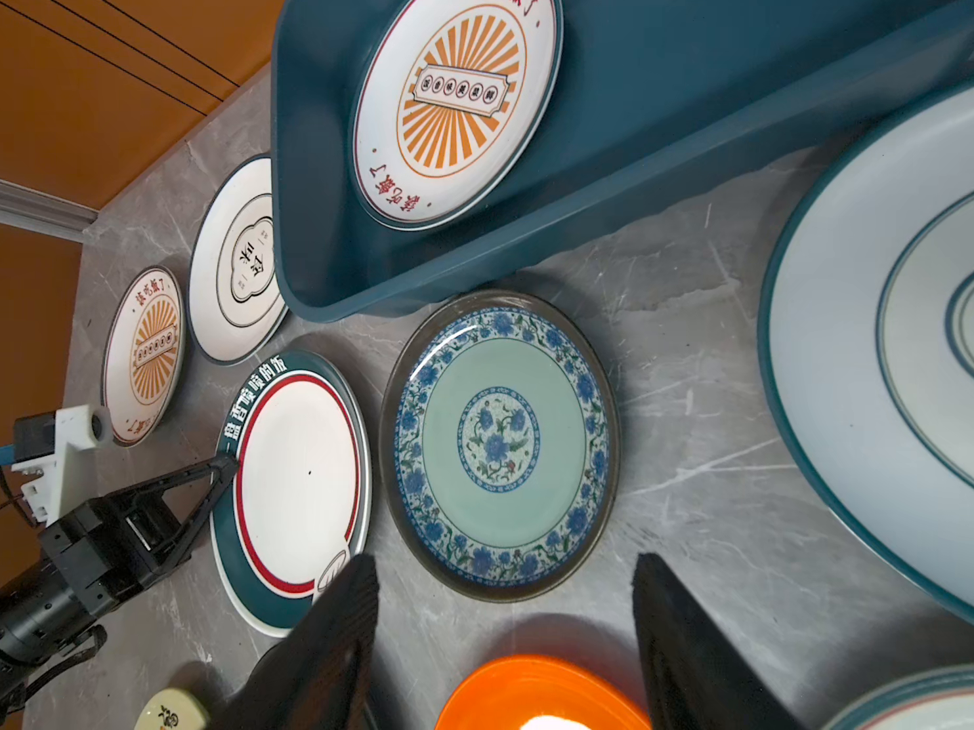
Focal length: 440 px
Operator: How far does the TCP still need to travel forward to reach the level of the flowered plate at [499, 443]? A rough figure will do. Say it as you would aloud.
Robot: Five inches
Operator: What offset, measured in the gripper's frame, separates the fingertips from the orange plate at [536, 692]? A rough figure will do. Say it as you would aloud.
Robot: Right by one inch, down by six inches, forward by two inches
